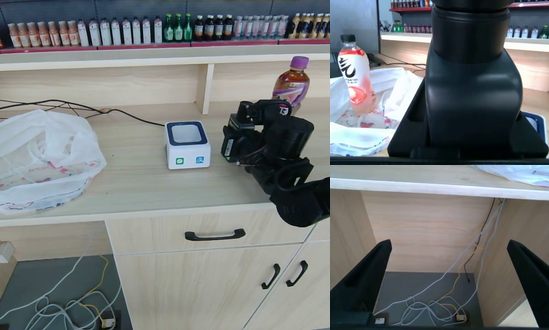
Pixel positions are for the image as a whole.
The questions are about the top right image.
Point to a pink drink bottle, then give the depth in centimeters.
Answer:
[355,75], 34.7 centimeters

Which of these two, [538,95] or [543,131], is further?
[538,95]

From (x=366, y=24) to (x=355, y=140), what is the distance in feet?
1.60

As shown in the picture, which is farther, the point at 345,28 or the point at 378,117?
the point at 345,28

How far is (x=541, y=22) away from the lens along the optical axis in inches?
61.97

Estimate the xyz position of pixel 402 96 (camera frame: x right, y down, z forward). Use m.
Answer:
(-0.091, 0.036, 0.373)

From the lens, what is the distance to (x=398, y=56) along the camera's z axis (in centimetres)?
73.7

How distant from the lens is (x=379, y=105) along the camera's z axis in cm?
41.5

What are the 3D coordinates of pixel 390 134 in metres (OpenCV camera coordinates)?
(-0.090, 0.095, 0.277)

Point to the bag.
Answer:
(330,119)

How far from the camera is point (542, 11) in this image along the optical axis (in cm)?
153.4

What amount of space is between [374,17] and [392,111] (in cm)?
42.2

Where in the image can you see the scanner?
[535, 124]

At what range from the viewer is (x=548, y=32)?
1.56m

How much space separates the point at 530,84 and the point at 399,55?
577 millimetres

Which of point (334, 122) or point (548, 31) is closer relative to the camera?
point (334, 122)

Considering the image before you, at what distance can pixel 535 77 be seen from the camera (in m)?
0.48

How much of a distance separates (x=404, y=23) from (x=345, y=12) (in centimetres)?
186.2

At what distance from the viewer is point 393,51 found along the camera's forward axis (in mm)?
734

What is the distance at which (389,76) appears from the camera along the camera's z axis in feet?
1.54

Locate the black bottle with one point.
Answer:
(469, 92)
